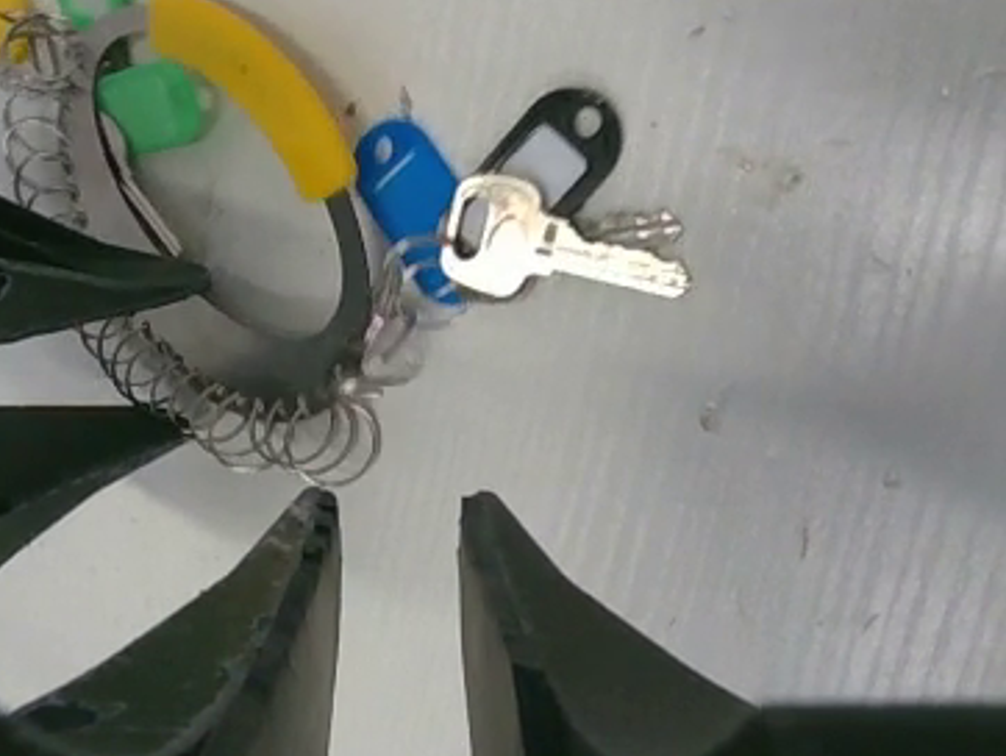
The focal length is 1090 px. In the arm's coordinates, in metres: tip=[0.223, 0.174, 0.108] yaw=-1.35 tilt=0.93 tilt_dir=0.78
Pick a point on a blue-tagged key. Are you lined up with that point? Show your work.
Blue-tagged key: pixel (409, 182)
Spot straight below the gripper: (661, 418)
Gap right in the picture ≈ -0.062 m
Gap up in the picture ≈ 0.050 m
Picture right, in the arm's axes = (cos(yaw), sin(yaw)) = (cos(-1.35), sin(-1.35)) = (0.219, -0.976)
Picture up, in the arm's axes = (-sin(yaw), cos(yaw)) = (0.976, 0.219)
Move = gap right × picture right + gap up × picture up = -0.062 × (0.219, -0.976) + 0.050 × (0.976, 0.219) = (0.035, 0.071) m
Target = tip + move = (0.223, 0.174) + (0.035, 0.071) = (0.258, 0.245) m
Distance to move = √(0.035² + 0.071²) = 0.079 m
Lined up (within 0.02 m)? 0.079 ≥ 0.02, so no
